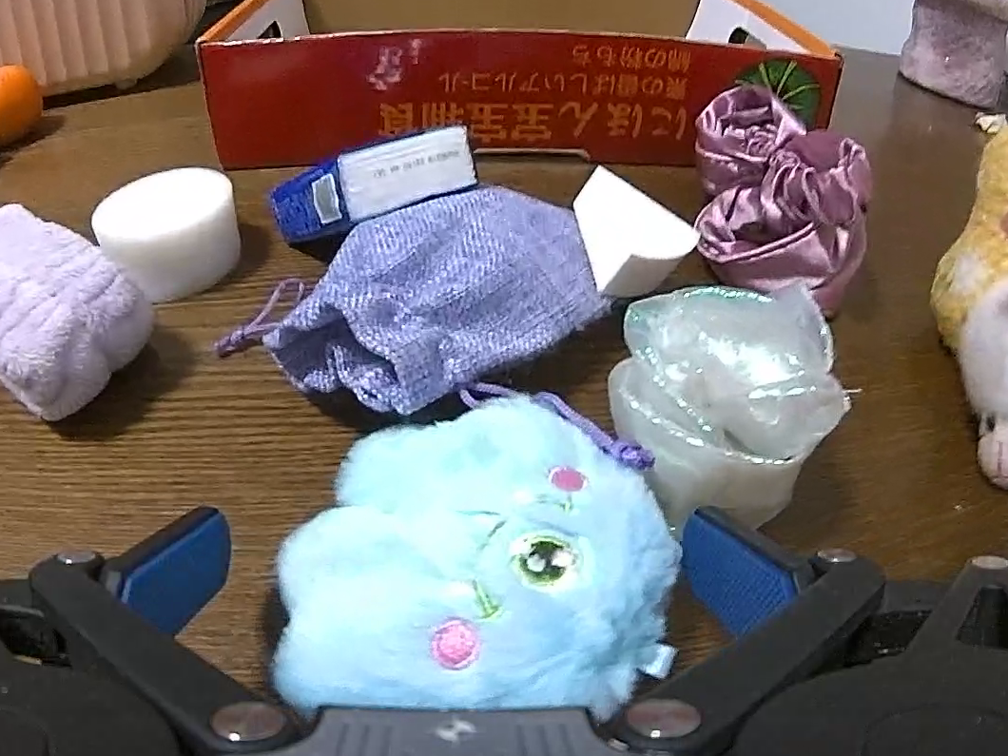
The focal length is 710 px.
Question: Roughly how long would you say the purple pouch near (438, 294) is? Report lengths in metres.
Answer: close to 0.102 m

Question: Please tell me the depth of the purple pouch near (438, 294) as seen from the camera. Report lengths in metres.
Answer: Depth: 0.194 m.

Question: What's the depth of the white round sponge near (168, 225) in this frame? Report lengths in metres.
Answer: It's roughly 0.248 m from the lens.

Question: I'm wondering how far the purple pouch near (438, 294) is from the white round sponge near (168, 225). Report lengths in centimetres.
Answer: Estimated: 12.0 cm.

